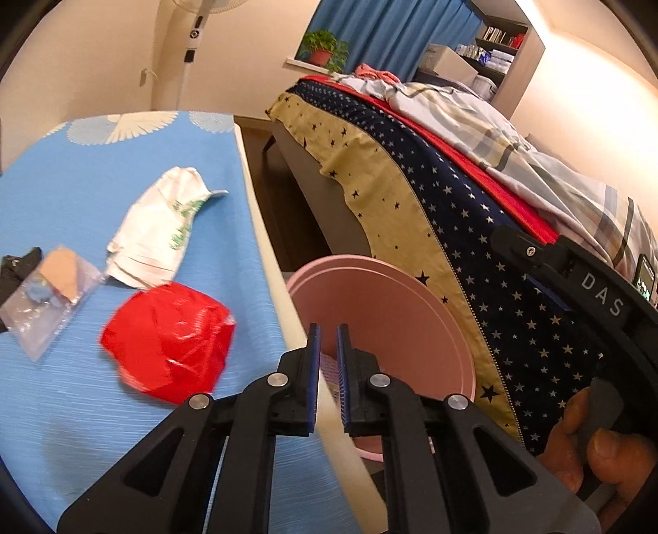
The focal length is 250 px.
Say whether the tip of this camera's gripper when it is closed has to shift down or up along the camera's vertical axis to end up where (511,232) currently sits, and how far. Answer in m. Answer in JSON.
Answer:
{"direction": "up", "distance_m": 0.056}

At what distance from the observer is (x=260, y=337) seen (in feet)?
0.516

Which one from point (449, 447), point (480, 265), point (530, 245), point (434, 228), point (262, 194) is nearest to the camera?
point (449, 447)

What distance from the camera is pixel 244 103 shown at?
47.96 inches

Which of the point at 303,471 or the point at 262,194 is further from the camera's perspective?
the point at 262,194

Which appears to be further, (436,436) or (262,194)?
(262,194)

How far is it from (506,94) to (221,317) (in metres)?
2.899

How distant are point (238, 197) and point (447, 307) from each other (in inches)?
11.75

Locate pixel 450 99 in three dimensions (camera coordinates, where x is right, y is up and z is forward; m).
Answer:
(0.317, 0.445, 0.501)

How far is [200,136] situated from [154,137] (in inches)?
3.33

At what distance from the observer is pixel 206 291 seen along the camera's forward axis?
0.171 meters

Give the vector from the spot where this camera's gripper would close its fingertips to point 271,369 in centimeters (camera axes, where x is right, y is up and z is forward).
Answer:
(-3.6, -2.7, 1.4)

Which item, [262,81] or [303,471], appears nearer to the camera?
[303,471]

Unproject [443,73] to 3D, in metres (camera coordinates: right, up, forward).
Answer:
(1.047, 1.789, 1.637)

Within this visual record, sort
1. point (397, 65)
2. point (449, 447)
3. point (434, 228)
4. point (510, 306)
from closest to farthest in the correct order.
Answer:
point (449, 447) < point (510, 306) < point (434, 228) < point (397, 65)

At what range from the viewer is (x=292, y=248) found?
77.1cm

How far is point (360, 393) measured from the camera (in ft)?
0.249

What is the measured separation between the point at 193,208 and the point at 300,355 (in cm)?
16.9

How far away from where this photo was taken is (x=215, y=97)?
1107mm

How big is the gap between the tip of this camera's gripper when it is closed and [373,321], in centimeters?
26.5

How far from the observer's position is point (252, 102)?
1.235 metres

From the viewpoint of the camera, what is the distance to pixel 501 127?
45.1 centimetres

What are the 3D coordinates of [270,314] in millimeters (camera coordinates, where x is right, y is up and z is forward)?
(-41, -32, 171)

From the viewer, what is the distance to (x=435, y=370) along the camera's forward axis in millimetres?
317

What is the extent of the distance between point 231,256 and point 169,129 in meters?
0.340

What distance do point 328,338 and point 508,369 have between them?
0.276 m

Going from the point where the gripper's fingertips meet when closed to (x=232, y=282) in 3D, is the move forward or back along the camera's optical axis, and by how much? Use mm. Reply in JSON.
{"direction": "forward", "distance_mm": 52}
